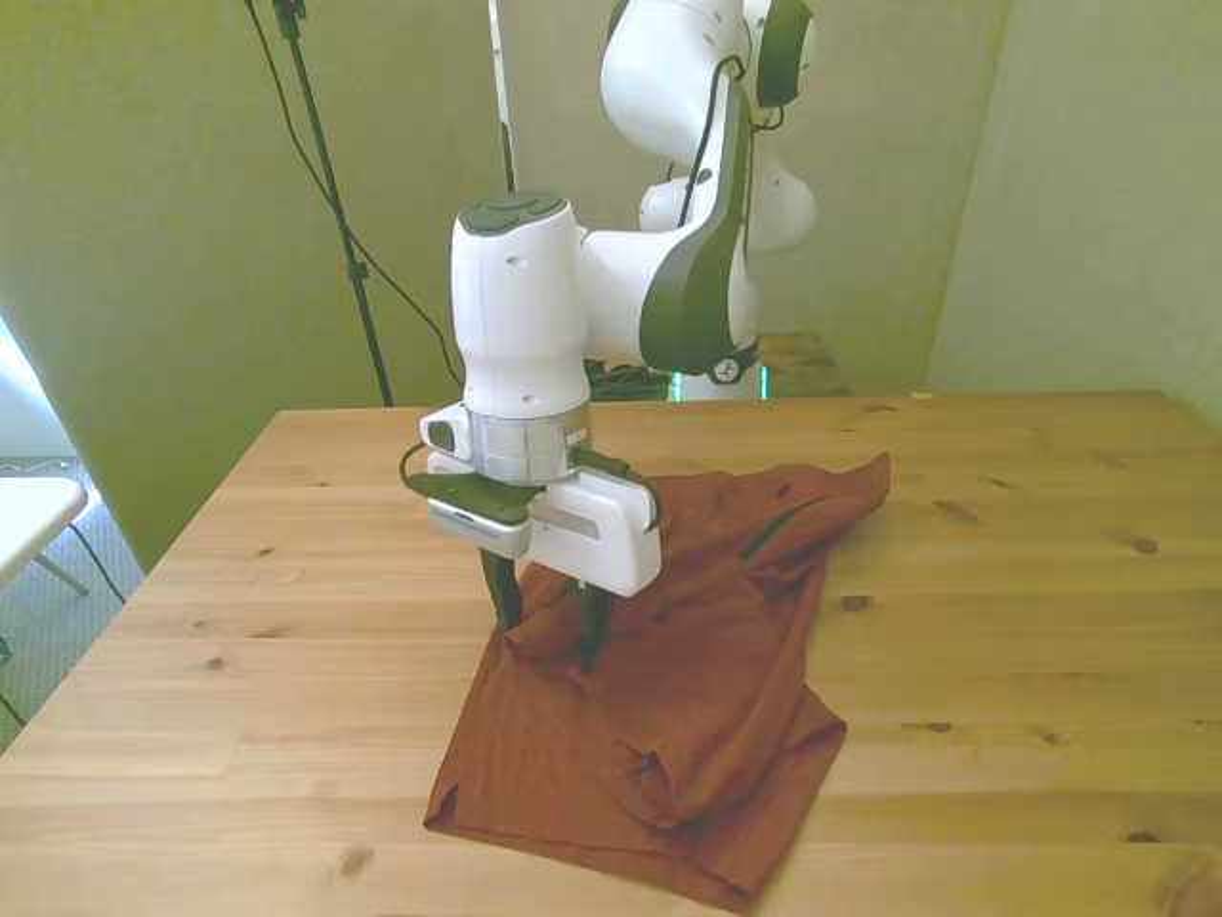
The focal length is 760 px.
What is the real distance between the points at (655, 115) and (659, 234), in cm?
14.4
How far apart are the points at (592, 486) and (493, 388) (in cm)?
9.1
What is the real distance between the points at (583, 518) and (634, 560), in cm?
4.5
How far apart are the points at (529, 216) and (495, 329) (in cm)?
6.9
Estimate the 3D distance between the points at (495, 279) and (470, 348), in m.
0.050
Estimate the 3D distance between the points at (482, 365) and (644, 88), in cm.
28.6
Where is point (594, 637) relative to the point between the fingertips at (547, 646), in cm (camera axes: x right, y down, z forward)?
4.0, -1.8, -4.3
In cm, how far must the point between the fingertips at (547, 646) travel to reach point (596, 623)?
7.1
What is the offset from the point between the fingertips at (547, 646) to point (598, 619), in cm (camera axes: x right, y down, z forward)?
4.3, -3.3, -5.0
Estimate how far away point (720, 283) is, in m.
0.495
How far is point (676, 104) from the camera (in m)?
0.586
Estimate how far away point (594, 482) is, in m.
0.507
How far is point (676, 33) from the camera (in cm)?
59.5
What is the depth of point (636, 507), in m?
0.493
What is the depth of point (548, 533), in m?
0.535
